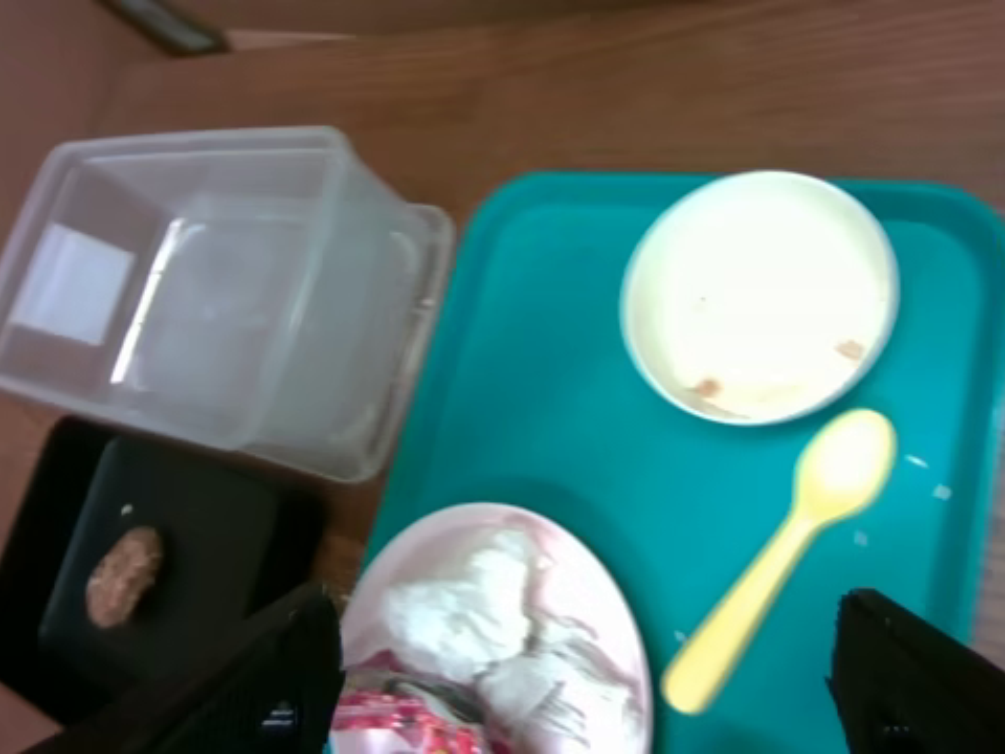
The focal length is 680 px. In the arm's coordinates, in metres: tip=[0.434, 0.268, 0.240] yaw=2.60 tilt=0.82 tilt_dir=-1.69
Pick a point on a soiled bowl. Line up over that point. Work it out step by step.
Soiled bowl: at (761, 294)
Going straight down, the gripper lands at: (800, 598)
Error right in the picture ≈ -0.006 m
Error up in the picture ≈ 0.144 m
Picture right, in the arm's axes = (cos(yaw), sin(yaw)) = (cos(2.60), sin(2.60)) = (-0.857, 0.516)
Picture up, in the arm's axes = (-sin(yaw), cos(yaw)) = (-0.516, -0.857)
Move = error right · picture right + error up · picture up = -0.006 · (-0.857, 0.516) + 0.144 · (-0.516, -0.857) = (-0.069, -0.127) m
New position = tip + move = (0.434, 0.268) + (-0.069, -0.127) = (0.365, 0.141) m
Length of the move = √((-0.069)² + (-0.127)²) = 0.145 m
Lined up to begin with (within 0.02 m)? 0.145 ≥ 0.02, so no
